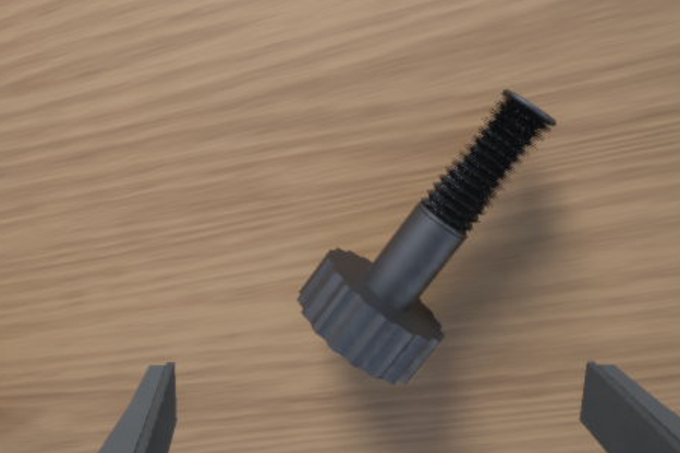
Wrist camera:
To line the gripper up with the bolt at pixel <415, 255>, it needs to move 0.5 in to the right.
The end effector reaches pixel <43, 147> with its fingertips after moving 4.0 in to the left, 1.6 in up and 3.4 in forward.
For the TCP to aim directly at pixel <165, 46>, the required in-plane correction is 2.2 in to the left and 2.9 in up.
The gripper, to aim squarely at the bolt at pixel <415, 255>, must move in the image up.
The approach depth from the fingertips to the bolt at pixel <415, 255> is about 1.1 in.
